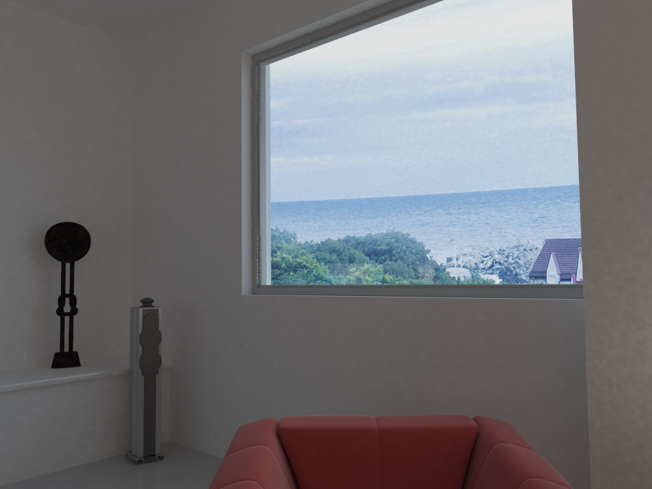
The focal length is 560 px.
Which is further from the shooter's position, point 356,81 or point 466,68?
point 356,81

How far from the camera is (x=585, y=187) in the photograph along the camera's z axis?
94.2 inches

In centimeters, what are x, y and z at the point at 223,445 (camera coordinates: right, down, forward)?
(-75, 148, 415)

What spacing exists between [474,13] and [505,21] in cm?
20

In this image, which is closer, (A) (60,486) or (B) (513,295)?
(B) (513,295)

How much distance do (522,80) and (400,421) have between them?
6.04 feet

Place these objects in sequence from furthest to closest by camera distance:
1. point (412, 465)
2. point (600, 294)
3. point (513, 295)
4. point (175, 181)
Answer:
point (175, 181)
point (513, 295)
point (600, 294)
point (412, 465)

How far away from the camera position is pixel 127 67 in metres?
5.14

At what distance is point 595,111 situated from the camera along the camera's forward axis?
2379mm

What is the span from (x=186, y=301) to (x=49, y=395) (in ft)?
3.81

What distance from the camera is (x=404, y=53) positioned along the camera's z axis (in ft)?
11.2

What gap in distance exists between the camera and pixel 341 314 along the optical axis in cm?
348

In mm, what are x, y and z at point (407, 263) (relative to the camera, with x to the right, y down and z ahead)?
(483, 111, 3336)

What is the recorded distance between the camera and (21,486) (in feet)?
11.9

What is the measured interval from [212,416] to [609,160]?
3.23m

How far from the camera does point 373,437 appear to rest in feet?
7.11

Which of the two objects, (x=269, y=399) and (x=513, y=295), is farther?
(x=269, y=399)

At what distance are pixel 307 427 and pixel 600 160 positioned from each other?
1.62 m

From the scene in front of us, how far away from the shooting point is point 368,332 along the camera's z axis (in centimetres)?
334

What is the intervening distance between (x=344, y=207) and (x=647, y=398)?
2.03 m

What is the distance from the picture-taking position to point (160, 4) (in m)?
4.49

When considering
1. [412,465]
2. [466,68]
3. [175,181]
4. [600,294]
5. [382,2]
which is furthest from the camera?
[175,181]

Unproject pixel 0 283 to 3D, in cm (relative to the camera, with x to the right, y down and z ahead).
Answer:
(-245, 29, 425)
